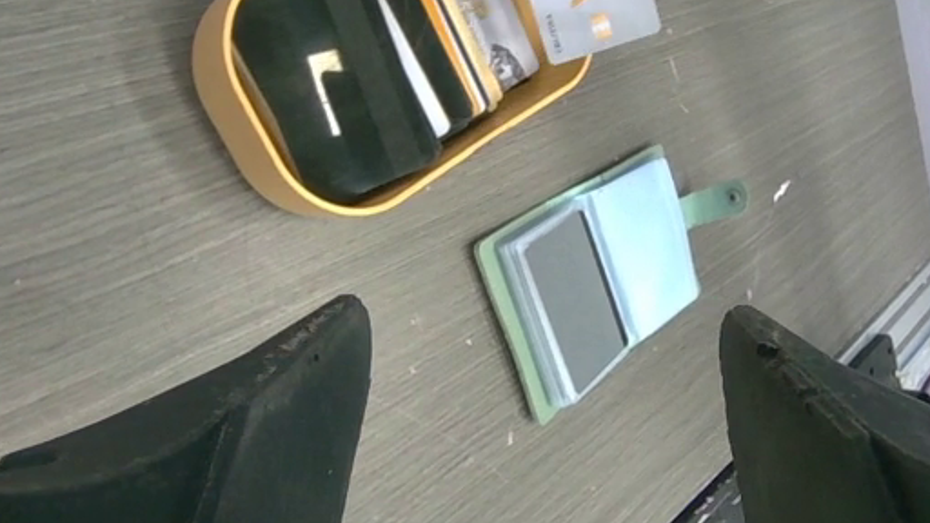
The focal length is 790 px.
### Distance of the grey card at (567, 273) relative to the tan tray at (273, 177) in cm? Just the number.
17.3

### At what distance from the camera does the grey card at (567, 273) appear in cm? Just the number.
41.6

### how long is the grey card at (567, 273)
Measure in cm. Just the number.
8.6

